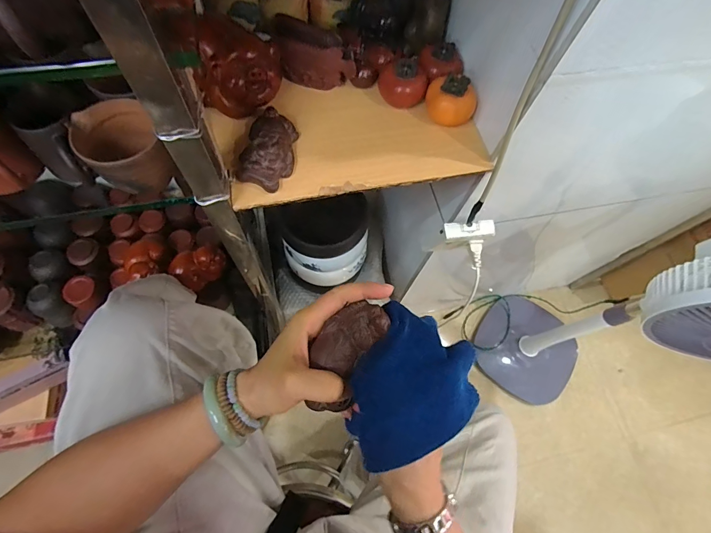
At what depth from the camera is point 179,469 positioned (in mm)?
291

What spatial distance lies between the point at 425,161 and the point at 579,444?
41.10 inches

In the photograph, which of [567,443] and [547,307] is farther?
[547,307]

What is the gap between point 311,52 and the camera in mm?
450

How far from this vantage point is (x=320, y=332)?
1.003 ft

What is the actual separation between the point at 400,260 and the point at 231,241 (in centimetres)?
45.9

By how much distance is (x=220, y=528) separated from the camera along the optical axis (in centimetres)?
35.5

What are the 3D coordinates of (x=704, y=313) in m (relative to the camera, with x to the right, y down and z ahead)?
(0.440, 0.060, 0.468)

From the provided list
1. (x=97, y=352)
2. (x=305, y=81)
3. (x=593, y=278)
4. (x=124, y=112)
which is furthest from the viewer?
(x=593, y=278)

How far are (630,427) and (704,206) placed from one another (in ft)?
2.158

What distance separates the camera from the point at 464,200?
1.756 ft

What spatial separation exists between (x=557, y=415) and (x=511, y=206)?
627 millimetres

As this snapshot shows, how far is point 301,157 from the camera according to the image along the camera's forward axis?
0.435m

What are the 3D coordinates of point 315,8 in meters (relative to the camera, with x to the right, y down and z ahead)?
(-0.053, -0.340, 0.484)

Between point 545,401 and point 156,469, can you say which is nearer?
point 156,469

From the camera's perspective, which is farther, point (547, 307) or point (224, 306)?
point (547, 307)

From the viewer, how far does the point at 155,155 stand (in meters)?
0.356

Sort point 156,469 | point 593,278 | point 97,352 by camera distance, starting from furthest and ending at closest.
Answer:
point 593,278 → point 97,352 → point 156,469

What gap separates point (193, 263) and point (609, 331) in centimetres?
123.4

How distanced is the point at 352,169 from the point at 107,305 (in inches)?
11.77

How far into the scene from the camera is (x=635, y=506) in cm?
100.5

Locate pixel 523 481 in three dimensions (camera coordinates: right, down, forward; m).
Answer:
(0.468, 0.598, 1.020)

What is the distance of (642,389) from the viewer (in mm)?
1117
